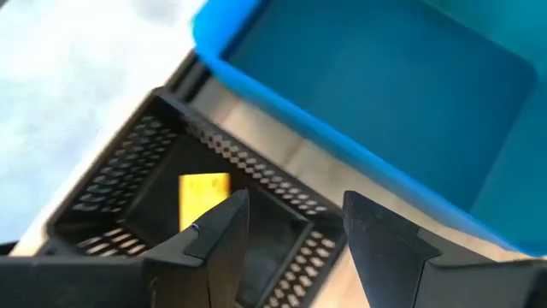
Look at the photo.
estimated 3D distance, the blue bin @ (385, 94) to the black bin @ (128, 197)	22.3 cm
d(the spot at (119, 31), the spot at (91, 140))	49.6 cm
depth reading for the black bin @ (128, 197)	20.5 cm
distance from the spot at (248, 157) to the spot at (221, 198)	3.8 cm
depth at the blue bin @ (385, 94)	23.6 cm
the spot at (119, 31) camera distance	120.0 cm
range the spot at (372, 115) to the spot at (316, 262)	12.9 cm
the spot at (138, 23) observed depth	121.2 cm
